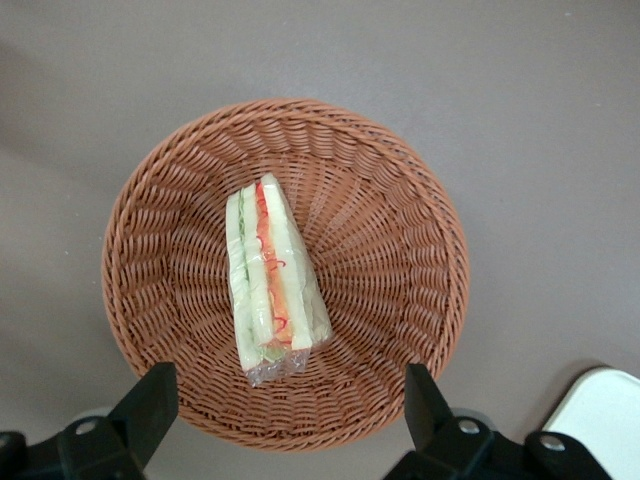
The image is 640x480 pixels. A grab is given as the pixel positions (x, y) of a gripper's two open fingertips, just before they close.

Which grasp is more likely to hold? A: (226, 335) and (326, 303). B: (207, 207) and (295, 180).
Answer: A

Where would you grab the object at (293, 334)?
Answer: [[208, 315], [333, 282]]

